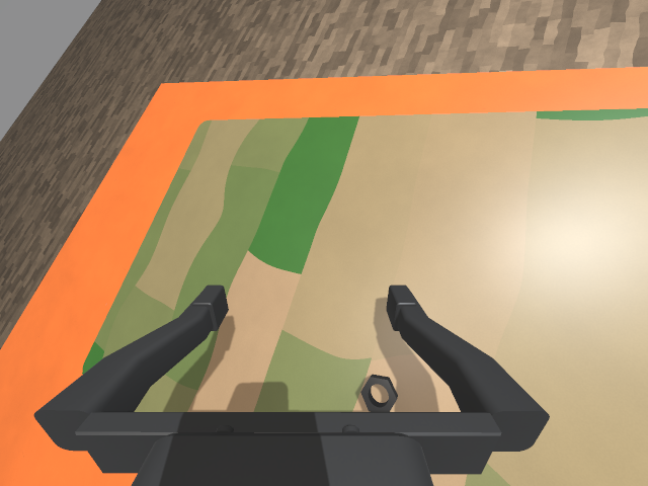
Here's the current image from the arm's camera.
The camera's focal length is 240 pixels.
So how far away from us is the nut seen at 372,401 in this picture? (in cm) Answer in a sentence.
It's about 12.7 cm away.
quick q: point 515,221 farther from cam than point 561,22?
No
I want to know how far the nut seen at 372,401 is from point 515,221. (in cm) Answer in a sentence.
The distance is about 12.7 cm.
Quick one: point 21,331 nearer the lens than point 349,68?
Yes
